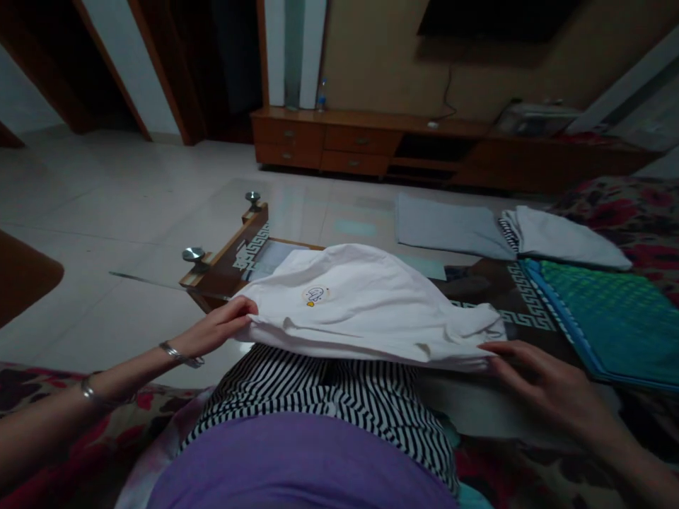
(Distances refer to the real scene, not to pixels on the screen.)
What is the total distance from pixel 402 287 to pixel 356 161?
1625mm

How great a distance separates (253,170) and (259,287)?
1926 millimetres

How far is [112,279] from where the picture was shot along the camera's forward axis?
0.827 m

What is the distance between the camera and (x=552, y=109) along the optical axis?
1.594 metres

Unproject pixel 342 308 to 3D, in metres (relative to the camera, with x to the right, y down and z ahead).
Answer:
(0.002, 0.133, 0.412)

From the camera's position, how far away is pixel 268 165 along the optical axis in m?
1.765

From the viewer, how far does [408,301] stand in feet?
1.485

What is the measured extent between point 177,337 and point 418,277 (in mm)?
452

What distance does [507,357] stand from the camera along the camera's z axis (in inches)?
11.30

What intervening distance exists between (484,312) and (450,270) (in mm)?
466

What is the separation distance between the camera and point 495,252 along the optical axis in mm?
670

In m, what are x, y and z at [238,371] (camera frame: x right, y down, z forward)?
(-0.171, 0.263, 0.339)

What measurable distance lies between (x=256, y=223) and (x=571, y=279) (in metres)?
0.892

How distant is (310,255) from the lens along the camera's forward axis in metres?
0.472

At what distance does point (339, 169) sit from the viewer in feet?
5.787

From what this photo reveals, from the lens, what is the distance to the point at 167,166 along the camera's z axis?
180.0cm

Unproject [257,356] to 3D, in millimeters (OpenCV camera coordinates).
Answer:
(-143, 238, 357)

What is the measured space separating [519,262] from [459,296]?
0.914 feet
